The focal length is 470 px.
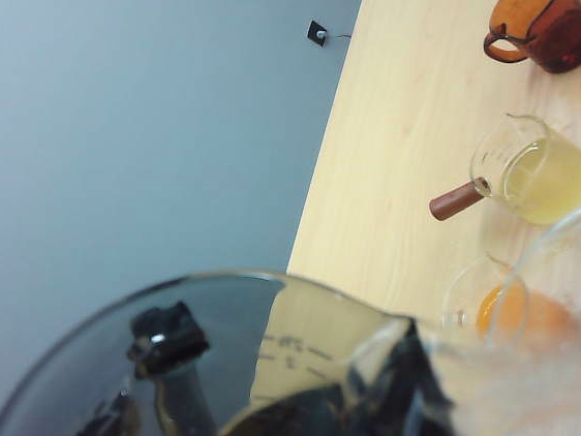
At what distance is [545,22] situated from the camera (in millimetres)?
334

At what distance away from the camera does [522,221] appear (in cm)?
35.1

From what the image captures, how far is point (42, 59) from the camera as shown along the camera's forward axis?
141.2 cm

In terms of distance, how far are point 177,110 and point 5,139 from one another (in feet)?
1.76

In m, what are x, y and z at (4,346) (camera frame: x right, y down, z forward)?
(-0.787, 0.355, 1.300)

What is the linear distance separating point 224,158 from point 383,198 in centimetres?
128.1

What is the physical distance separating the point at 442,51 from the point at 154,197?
1.22 meters

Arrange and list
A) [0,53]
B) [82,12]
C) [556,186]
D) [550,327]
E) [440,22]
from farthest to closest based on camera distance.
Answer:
1. [82,12]
2. [0,53]
3. [440,22]
4. [556,186]
5. [550,327]

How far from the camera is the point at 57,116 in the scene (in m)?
1.42

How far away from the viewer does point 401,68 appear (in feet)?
1.92

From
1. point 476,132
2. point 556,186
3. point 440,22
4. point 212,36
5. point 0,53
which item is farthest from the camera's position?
point 212,36

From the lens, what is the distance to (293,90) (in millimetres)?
1957

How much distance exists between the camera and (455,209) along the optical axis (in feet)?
1.18

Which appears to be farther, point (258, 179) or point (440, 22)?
point (258, 179)

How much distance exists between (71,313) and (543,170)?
1389mm

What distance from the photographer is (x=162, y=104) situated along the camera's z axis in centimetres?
162.3

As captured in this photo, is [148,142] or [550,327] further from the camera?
[148,142]

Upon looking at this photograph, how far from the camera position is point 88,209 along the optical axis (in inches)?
57.07

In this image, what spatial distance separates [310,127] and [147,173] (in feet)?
2.41

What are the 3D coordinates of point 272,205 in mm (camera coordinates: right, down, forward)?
(-70, -50, 1817)

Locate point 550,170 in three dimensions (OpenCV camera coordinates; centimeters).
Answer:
(17.5, -3.2, 31.6)

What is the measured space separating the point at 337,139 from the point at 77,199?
1.06 metres

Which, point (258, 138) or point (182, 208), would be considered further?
point (258, 138)
